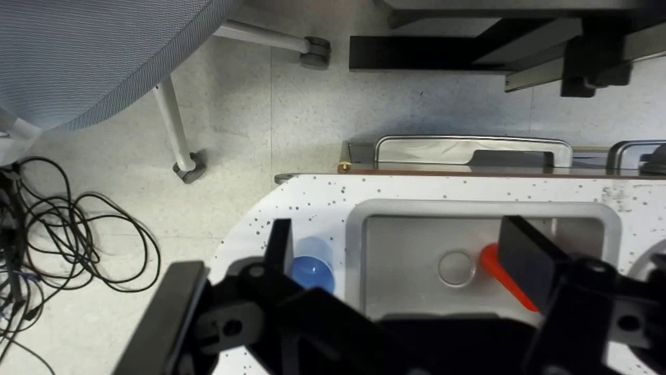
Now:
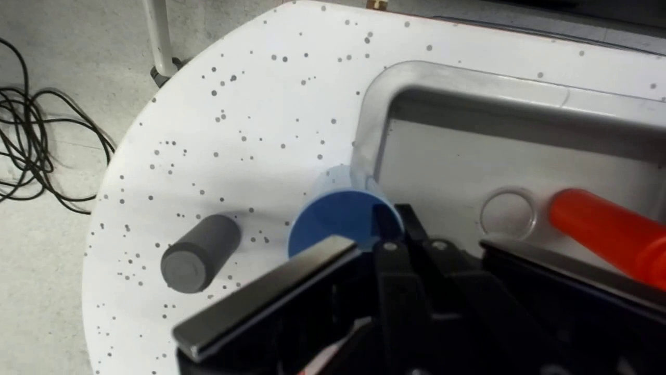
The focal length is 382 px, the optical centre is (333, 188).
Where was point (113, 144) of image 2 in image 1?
[148, 230]
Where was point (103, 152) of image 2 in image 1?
[139, 237]
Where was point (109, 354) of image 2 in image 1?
out of view
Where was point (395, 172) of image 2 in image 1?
[375, 252]
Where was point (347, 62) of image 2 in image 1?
[333, 204]
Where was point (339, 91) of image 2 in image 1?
[331, 221]
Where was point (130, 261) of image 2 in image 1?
hidden
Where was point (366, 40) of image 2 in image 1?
[342, 191]
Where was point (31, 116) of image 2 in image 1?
[75, 217]
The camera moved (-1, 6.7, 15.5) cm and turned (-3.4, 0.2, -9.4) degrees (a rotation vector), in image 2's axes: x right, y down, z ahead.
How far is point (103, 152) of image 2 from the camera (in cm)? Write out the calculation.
Match in image 1: (139, 237)
Lens distortion: small
With the camera's turn undone = (139, 237) rotated by (3.4, -0.2, 9.4) degrees = (134, 182)
Shift in x = 134 - 103 = 31 px
Pixels from centre = 134 - 333 = -199 px
Depth = (focal length * move right - pixels from centre * move ahead) / shift = (382 * (-1) - (-199) * 15.5) / 31 = (-382 - (-3084.5)) / 31 = 2702.5 / 31 = 87.2 cm
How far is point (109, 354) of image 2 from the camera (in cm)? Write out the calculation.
Match in image 1: out of view, so can't triangulate
Estimated depth ~ 27.5 cm
